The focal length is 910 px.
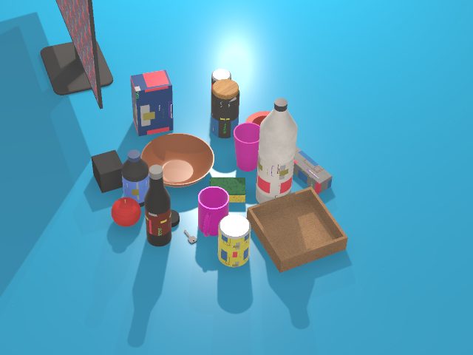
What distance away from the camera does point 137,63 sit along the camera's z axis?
262.7 cm

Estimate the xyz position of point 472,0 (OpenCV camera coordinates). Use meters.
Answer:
(0.754, -0.566, 2.897)

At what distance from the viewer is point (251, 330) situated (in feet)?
6.543

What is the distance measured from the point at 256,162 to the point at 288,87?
34.6cm

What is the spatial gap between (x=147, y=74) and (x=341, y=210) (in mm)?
610

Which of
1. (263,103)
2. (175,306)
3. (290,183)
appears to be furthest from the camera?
(263,103)

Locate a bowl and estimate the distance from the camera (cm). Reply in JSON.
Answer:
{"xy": [179, 158], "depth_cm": 235.4}

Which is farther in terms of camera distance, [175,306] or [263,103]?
[263,103]

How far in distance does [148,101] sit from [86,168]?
23.4 cm

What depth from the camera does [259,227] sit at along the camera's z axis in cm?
214.6

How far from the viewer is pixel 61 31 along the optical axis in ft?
8.928

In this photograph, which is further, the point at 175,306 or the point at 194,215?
the point at 194,215

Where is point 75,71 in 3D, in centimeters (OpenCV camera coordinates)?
(-45.9, -30.2, 257.8)

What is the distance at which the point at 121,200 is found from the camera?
7.100 ft

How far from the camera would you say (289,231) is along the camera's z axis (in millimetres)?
2195

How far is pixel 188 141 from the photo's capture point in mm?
2357

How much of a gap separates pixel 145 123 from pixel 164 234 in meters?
0.386

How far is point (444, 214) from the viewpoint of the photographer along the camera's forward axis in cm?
225.3
